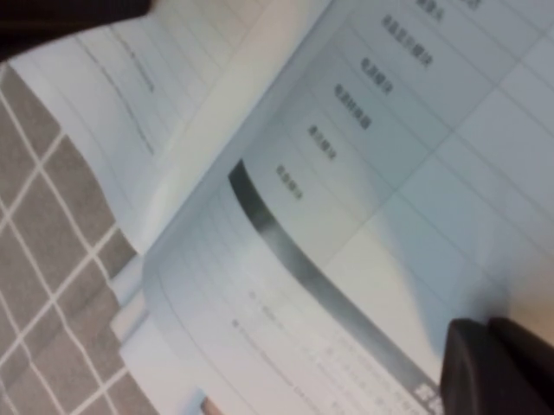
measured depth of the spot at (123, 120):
19.0 centimeters
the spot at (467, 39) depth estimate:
11.3 centimeters
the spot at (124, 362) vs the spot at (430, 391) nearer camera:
the spot at (430, 391)
